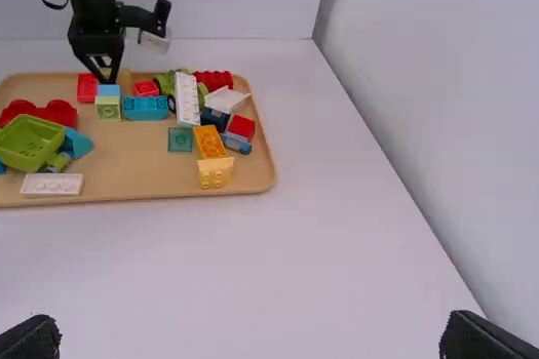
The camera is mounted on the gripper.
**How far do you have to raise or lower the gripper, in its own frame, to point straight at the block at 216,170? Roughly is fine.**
down by 5 in

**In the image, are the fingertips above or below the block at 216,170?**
below

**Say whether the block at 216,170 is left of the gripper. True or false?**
true

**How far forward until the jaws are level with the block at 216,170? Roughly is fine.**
about 15 in

